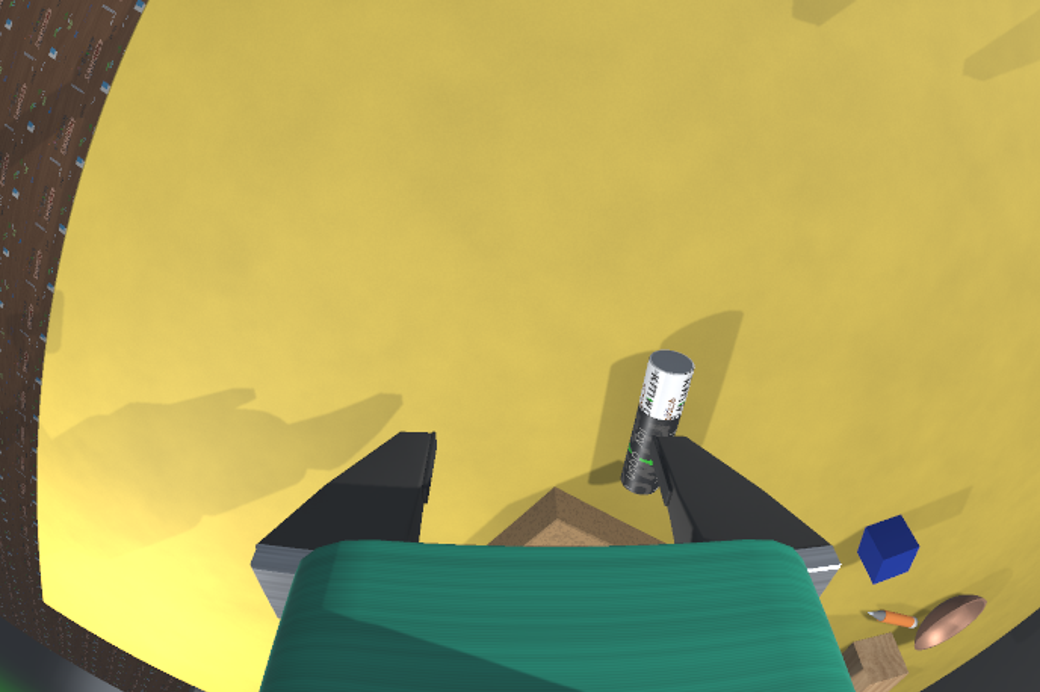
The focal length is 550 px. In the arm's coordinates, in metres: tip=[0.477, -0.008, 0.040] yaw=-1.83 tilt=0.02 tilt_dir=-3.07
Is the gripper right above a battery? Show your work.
Battery: pixel (656, 416)
Spot straight below the gripper: (533, 298)
Offset right in the image: about 0.050 m
Offset up in the image: about -0.041 m
Image right, in the arm's axes = (cos(yaw), sin(yaw)) = (cos(-1.83), sin(-1.83)) = (-0.256, -0.967)
Image up, in the arm's axes = (-sin(yaw), cos(yaw)) = (0.967, -0.256)
Move = offset right * image right + offset up * image up = 0.050 * (-0.256, -0.967) + (-0.041) * (0.967, -0.256) = (-0.052, -0.038) m
Target = tip + move = (0.477, -0.008) + (-0.052, -0.038) = (0.425, -0.046) m
Length of the move = sqrt((-0.052)^2 + (-0.038)^2) = 0.064 m
Lined up (within 0.02 m)? 0.064 >= 0.02, so no
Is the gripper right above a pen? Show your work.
Pen: pixel (894, 618)
Spot straight below the gripper: (533, 298)
Offset right in the image: about 0.319 m
Offset up in the image: about -0.271 m
Image right, in the arm's axes = (cos(yaw), sin(yaw)) = (cos(-1.83), sin(-1.83)) = (-0.256, -0.967)
Image up, in the arm's axes = (-sin(yaw), cos(yaw)) = (0.967, -0.256)
Move = offset right * image right + offset up * image up = 0.319 * (-0.256, -0.967) + (-0.271) * (0.967, -0.256) = (-0.344, -0.239) m
Target = tip + move = (0.477, -0.008) + (-0.344, -0.239) = (0.133, -0.247) m
Length of the move = sqrt((-0.344)^2 + (-0.239)^2) = 0.419 m
Lined up (within 0.02 m)? 0.419 >= 0.02, so no
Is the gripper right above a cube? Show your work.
Cube: pixel (888, 549)
Spot straight below the gripper: (533, 298)
Offset right in the image: about 0.225 m
Offset up in the image: about -0.145 m
Image right, in the arm's axes = (cos(yaw), sin(yaw)) = (cos(-1.83), sin(-1.83)) = (-0.256, -0.967)
Image up, in the arm's axes = (-sin(yaw), cos(yaw)) = (0.967, -0.256)
Move = offset right * image right + offset up * image up = 0.225 * (-0.256, -0.967) + (-0.145) * (0.967, -0.256) = (-0.198, -0.180) m
Target = tip + move = (0.477, -0.008) + (-0.198, -0.180) = (0.279, -0.188) m
Length of the move = sqrt((-0.198)^2 + (-0.180)^2) = 0.268 m
Lined up (within 0.02 m)? 0.268 >= 0.02, so no
